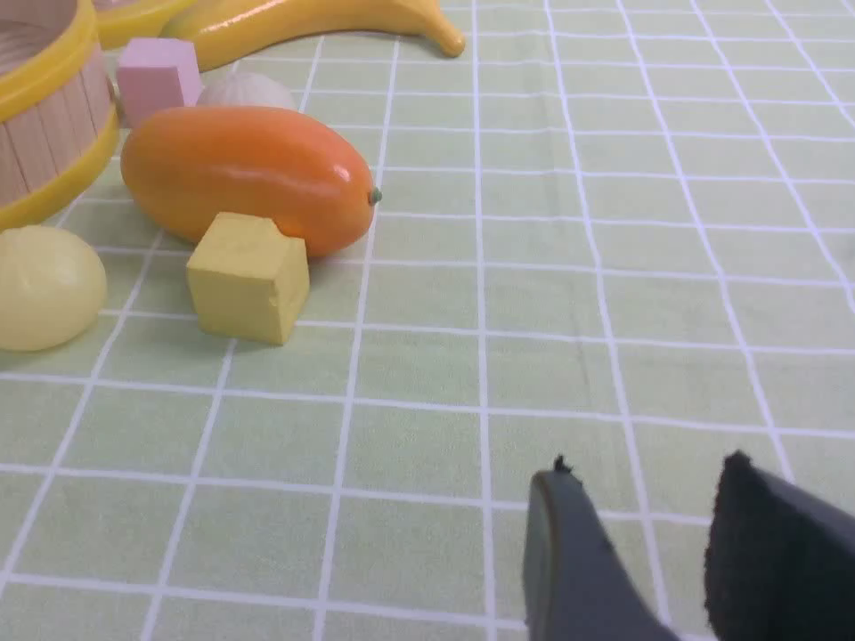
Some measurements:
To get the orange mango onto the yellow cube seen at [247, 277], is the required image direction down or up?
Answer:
Down
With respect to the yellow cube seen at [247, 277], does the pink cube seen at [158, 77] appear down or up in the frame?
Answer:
Up
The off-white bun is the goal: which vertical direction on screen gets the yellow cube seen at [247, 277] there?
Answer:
Up
